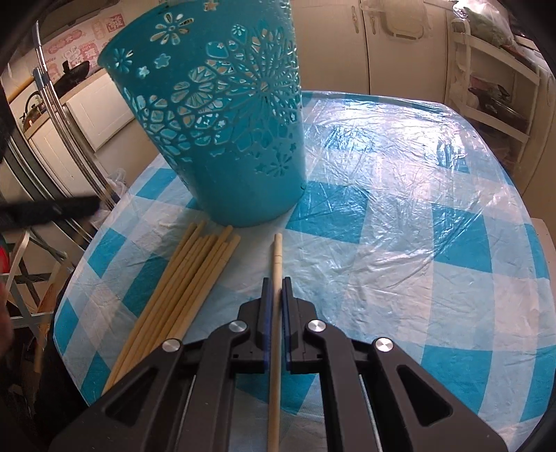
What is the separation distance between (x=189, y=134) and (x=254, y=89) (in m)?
0.040

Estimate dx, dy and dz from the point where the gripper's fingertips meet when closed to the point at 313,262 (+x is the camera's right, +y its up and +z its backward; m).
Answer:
(0.022, 0.017, -0.008)

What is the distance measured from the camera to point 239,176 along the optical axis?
125 mm

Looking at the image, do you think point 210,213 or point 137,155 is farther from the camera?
point 137,155

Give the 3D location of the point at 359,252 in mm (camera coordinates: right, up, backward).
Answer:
(54, -13, -134)

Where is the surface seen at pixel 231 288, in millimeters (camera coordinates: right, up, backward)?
(-31, -37, -138)

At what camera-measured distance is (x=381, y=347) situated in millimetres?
61

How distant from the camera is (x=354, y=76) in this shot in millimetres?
743

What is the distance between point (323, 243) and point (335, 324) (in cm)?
5.6

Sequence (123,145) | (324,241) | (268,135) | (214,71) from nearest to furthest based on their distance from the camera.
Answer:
(214,71) < (268,135) < (324,241) < (123,145)

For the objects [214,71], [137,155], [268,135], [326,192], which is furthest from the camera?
[137,155]

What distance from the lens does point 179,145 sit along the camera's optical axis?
0.102 meters

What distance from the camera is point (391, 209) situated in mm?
148

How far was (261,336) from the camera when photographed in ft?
0.244

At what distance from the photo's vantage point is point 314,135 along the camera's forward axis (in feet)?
0.755

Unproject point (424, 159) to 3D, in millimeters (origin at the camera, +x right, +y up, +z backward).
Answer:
(151, 76, -173)

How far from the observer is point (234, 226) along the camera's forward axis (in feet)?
0.554

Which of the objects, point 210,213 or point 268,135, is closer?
point 268,135

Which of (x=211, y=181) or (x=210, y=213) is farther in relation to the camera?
(x=210, y=213)

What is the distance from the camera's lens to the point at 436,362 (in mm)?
77

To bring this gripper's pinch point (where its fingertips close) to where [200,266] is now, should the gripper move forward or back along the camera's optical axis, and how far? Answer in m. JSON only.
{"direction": "forward", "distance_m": 0.024}

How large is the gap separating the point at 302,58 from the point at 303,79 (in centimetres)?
11.9

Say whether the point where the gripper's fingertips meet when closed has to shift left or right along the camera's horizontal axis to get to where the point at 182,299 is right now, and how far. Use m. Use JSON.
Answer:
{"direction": "left", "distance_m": 0.068}

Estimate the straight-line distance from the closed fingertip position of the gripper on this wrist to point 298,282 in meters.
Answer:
0.013

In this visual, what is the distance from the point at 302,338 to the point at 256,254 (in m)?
0.084

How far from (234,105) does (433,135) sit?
0.246 m

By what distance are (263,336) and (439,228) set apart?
143mm
